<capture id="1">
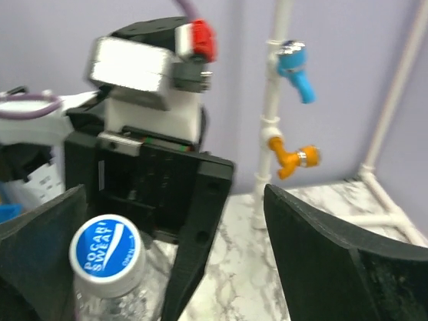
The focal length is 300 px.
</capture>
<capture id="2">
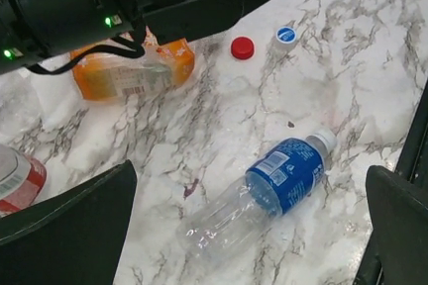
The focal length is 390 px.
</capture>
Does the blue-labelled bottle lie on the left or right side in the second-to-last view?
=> Left.
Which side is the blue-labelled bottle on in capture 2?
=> Right.
